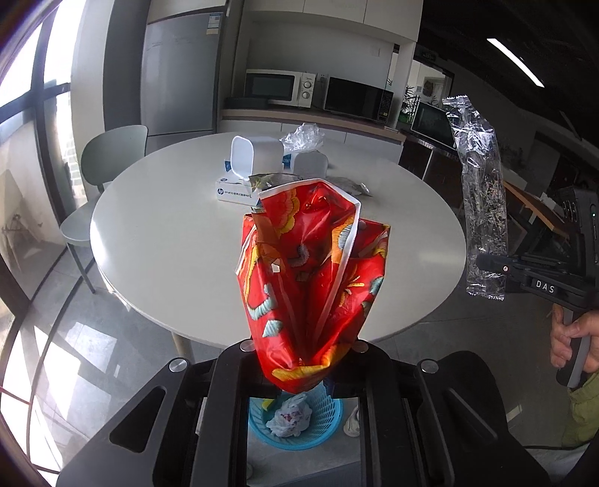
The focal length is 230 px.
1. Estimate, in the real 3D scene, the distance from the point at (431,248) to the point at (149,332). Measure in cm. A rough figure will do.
107 cm.
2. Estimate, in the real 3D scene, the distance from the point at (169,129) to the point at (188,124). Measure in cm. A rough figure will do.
13 cm.
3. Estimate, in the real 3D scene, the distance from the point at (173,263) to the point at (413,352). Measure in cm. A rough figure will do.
107 cm.
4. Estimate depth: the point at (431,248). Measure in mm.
303 mm.
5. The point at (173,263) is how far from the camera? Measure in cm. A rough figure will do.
22 cm.
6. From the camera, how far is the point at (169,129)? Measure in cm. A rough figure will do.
106 cm.
